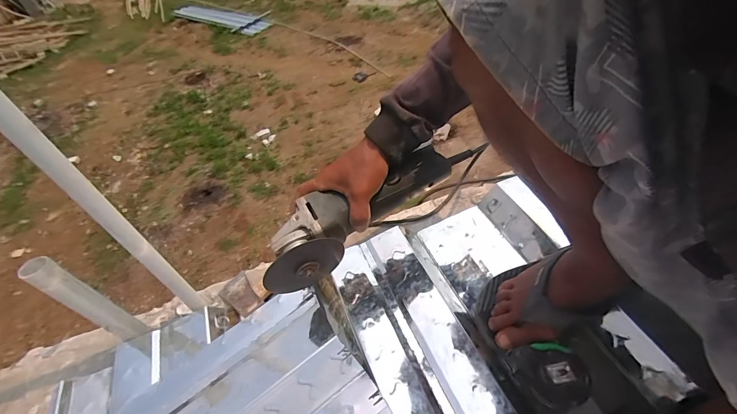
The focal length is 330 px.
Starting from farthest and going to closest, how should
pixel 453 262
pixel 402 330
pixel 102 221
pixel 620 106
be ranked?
pixel 453 262, pixel 402 330, pixel 102 221, pixel 620 106

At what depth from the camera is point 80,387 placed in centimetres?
51.0

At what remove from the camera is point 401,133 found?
0.39 metres

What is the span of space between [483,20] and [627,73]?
82 mm

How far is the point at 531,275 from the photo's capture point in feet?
1.59

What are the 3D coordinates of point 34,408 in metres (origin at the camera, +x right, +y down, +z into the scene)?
(-0.495, 0.299, 0.493)

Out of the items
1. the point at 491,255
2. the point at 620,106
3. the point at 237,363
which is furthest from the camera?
the point at 491,255

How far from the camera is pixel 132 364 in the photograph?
48.3cm

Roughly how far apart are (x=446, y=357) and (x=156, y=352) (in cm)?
40.3

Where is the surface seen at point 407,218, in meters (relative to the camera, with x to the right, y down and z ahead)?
(0.075, 0.022, 0.637)

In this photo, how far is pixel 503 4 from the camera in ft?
0.61

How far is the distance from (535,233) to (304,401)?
0.42 meters

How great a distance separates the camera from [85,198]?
13.95 inches

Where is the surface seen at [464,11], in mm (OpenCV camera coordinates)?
(58, -118, 200)

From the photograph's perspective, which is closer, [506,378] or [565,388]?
[565,388]

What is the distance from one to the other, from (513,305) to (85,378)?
661mm

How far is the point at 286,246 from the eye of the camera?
400mm

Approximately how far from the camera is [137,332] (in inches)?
19.91

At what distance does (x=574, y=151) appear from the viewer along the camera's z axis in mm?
241

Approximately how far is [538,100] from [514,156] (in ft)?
0.31

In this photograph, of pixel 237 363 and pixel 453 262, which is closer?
pixel 237 363

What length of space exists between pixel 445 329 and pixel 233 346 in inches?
11.15
